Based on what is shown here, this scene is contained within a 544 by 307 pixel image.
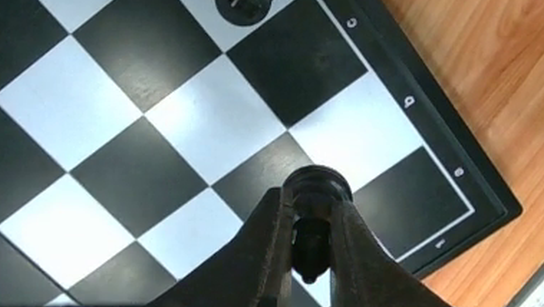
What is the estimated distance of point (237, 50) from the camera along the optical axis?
186 millimetres

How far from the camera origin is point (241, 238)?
109mm

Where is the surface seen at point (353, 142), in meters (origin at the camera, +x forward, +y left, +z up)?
(0.199, -0.027, 0.004)

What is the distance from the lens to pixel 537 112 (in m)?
0.21

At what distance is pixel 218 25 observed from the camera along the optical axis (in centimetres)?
18.3

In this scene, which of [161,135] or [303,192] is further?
[161,135]

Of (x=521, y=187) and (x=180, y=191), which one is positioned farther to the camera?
(x=521, y=187)

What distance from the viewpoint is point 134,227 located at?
20.9 centimetres

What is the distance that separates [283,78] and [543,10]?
9.2 cm

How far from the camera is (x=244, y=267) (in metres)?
0.10

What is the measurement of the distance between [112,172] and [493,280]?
15.1 cm

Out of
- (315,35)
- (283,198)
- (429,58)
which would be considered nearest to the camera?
(283,198)

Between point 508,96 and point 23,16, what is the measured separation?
15.9cm

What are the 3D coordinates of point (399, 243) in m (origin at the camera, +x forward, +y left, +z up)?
(0.215, -0.045, -0.031)

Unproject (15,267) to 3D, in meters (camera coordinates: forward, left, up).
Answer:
(0.213, 0.085, -0.038)

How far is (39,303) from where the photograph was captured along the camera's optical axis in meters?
0.22

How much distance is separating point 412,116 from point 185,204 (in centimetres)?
7.9

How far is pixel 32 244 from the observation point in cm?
21.0

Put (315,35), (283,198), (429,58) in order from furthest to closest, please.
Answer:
1. (429,58)
2. (315,35)
3. (283,198)

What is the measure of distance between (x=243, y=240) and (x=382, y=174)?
0.346ft

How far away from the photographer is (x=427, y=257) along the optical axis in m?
0.22

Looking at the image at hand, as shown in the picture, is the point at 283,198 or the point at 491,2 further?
the point at 491,2

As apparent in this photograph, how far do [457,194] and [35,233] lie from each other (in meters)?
0.14
